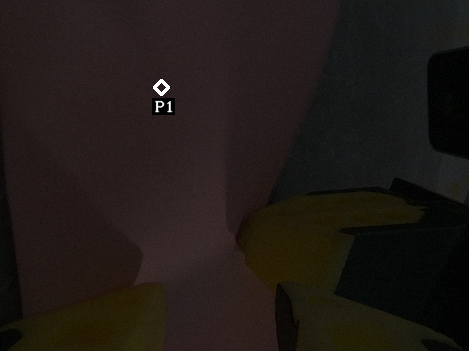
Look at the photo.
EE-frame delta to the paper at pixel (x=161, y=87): left by 1.4 centimetres, up by 5.1 centimetres and forward by 2.3 centimetres
